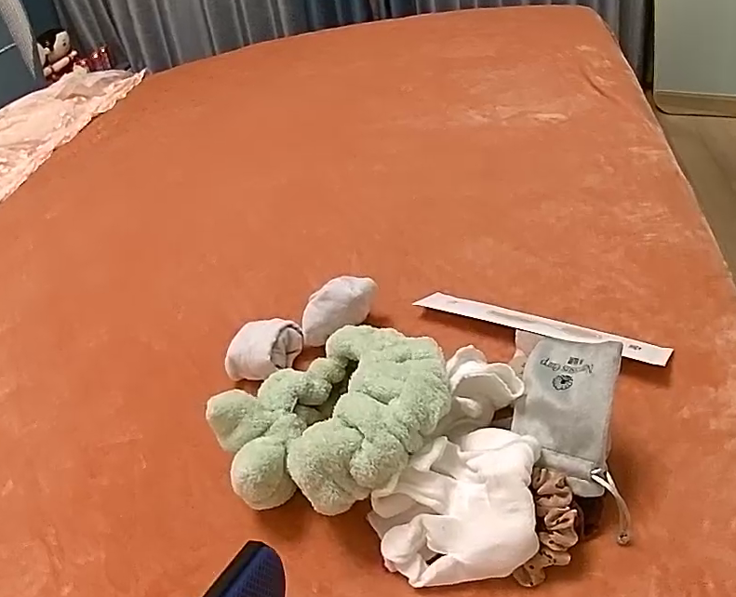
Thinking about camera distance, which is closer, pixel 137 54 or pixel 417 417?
pixel 417 417

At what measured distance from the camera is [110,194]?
982 mm

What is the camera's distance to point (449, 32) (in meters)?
1.271

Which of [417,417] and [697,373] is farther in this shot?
[697,373]

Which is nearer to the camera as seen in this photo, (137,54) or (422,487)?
(422,487)

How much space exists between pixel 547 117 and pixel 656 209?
0.941ft

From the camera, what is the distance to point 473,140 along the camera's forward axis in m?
0.773

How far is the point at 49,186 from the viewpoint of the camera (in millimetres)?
1169

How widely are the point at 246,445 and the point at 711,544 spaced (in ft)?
1.016

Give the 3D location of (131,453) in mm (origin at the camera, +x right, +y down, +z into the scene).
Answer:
(-221, 129, 478)

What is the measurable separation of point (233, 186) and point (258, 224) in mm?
150

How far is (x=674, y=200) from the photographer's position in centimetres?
57.7

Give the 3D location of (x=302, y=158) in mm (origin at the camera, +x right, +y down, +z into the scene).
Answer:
(-105, -211, 853)

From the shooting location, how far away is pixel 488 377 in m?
0.352

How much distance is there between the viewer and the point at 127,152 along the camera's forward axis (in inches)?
45.24

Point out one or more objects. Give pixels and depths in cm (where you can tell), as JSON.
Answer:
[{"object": "grey drawstring pouch", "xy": [568, 401], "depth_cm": 31.7}, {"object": "fluffy green knitted toy", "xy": [334, 419], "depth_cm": 33.3}, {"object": "orange plush bed", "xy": [418, 159], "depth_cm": 76.3}, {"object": "long white paper strip", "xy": [543, 328]}]

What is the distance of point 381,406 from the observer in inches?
13.02

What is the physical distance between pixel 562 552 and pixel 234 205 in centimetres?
64.2
